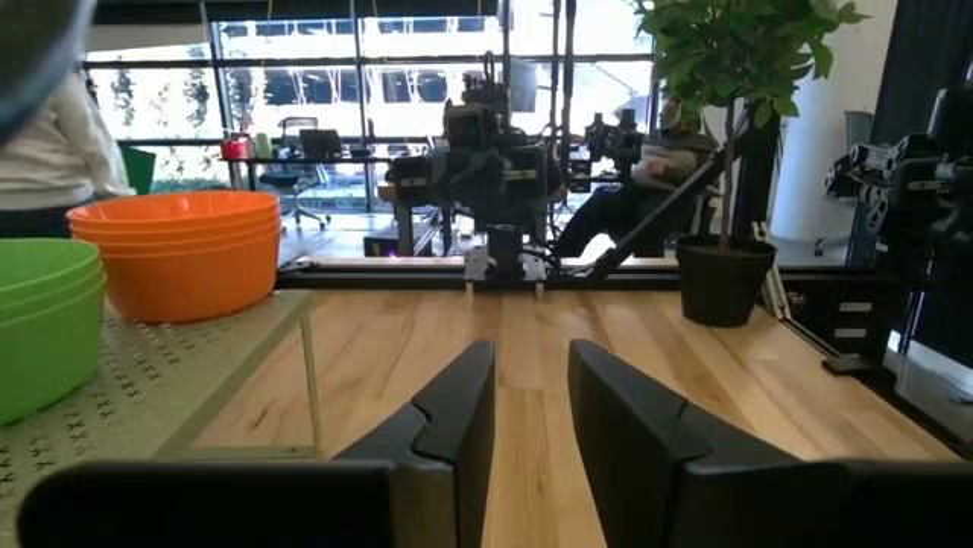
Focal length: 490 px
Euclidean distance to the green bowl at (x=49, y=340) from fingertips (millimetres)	214
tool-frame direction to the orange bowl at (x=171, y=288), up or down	down
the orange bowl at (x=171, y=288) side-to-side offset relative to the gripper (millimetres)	left 196
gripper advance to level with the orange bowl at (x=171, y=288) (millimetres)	168
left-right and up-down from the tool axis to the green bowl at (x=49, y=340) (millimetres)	left 193 / down 37
